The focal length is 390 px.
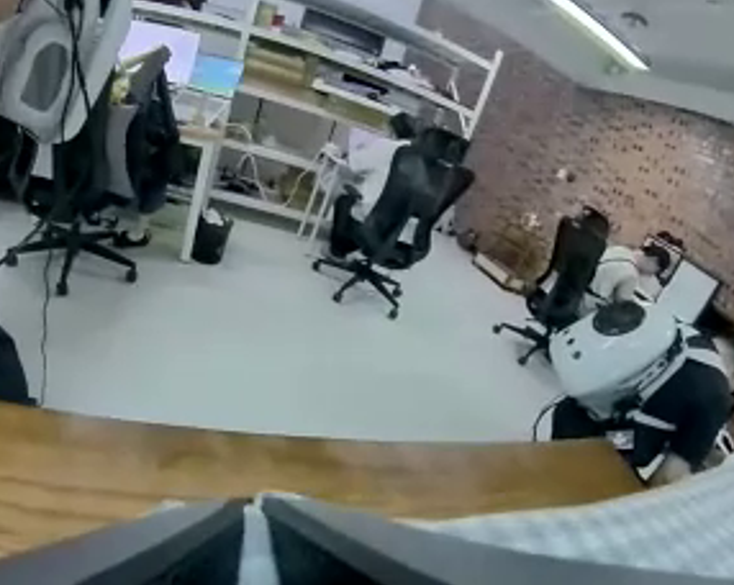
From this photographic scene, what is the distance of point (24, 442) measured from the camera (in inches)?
8.02

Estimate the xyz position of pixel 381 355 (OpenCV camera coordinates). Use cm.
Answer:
(7.8, 32.0, 200.0)

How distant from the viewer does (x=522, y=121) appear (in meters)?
4.837

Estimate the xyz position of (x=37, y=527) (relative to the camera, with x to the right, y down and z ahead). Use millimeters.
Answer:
(-207, 160, 165)

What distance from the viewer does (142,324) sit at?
1.375 meters

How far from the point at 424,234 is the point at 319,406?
1219mm

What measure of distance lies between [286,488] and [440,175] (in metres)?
2.007

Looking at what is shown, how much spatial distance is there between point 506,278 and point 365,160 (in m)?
2.443

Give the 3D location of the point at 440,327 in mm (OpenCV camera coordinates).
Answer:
(490, 227, 2641)

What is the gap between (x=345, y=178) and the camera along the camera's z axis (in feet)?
8.159

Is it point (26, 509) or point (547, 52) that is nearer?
point (26, 509)

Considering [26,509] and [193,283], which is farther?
[193,283]

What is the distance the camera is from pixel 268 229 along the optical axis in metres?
2.856

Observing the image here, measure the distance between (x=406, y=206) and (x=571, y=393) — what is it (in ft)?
4.236

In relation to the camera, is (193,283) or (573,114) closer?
(193,283)

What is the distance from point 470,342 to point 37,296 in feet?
8.219

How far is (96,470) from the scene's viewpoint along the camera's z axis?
0.725 feet

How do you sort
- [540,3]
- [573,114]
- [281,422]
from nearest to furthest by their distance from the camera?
1. [281,422]
2. [540,3]
3. [573,114]

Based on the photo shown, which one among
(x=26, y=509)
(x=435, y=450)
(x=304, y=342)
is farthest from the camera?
(x=304, y=342)

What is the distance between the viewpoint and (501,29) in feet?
11.224

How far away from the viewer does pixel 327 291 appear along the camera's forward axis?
235.5 centimetres

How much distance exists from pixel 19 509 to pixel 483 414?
2.022 m

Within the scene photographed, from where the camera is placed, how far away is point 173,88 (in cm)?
195.7
